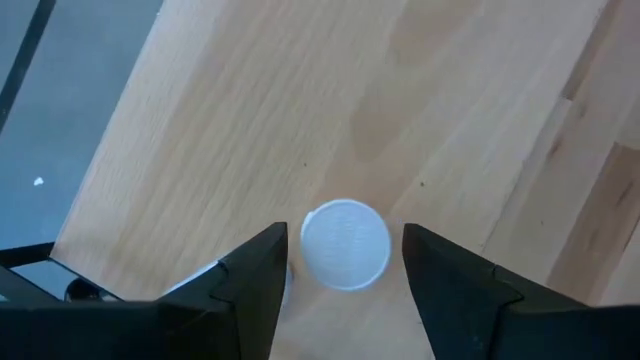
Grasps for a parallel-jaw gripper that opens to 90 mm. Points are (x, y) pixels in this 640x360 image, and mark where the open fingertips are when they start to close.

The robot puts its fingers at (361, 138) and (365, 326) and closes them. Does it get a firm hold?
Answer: Yes

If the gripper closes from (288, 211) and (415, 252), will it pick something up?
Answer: Yes

